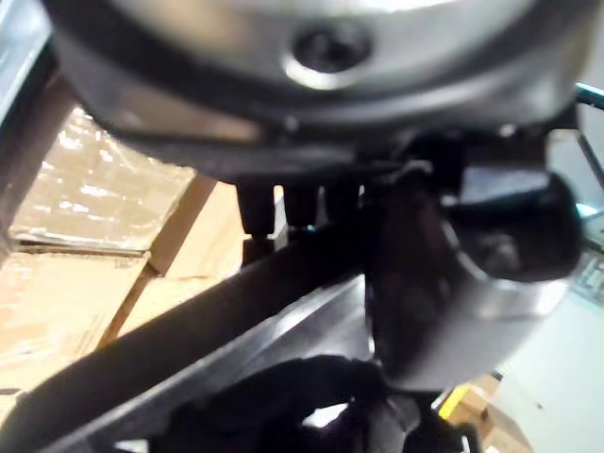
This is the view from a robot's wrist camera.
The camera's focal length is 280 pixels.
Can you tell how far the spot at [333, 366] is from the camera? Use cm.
8.6
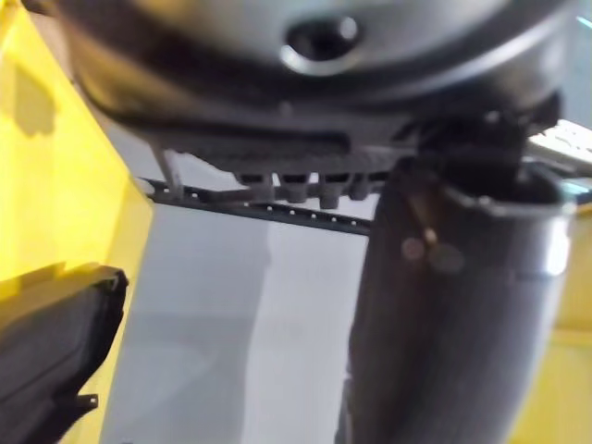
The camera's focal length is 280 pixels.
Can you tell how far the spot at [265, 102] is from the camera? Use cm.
4.4
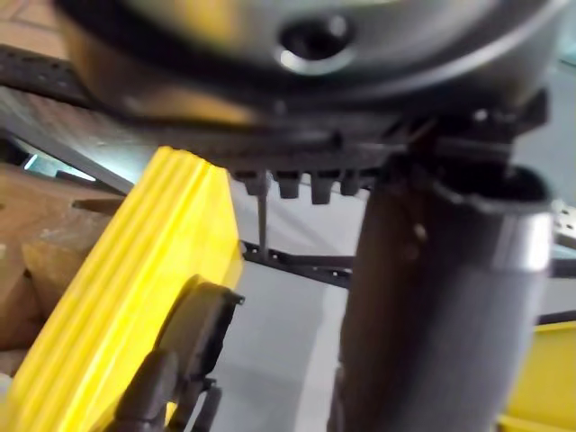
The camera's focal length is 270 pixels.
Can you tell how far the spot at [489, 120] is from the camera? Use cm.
4.9
